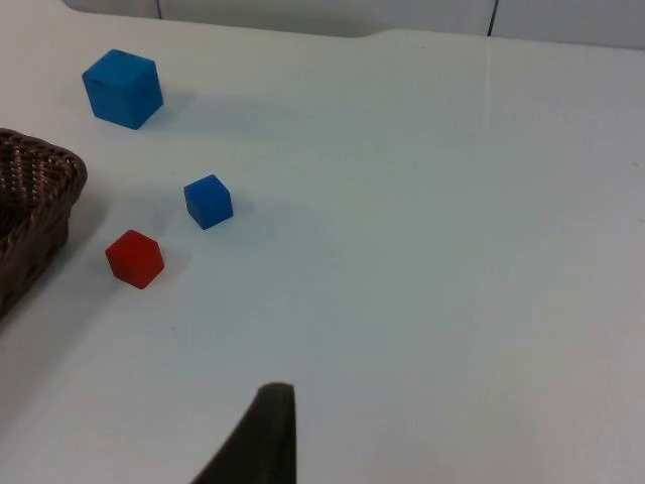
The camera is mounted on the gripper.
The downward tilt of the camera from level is 48 degrees.
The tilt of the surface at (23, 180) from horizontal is 61 degrees.
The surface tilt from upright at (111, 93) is 2 degrees.
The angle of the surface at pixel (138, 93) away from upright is 1 degree.
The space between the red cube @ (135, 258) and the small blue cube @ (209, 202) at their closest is 0.05 m.
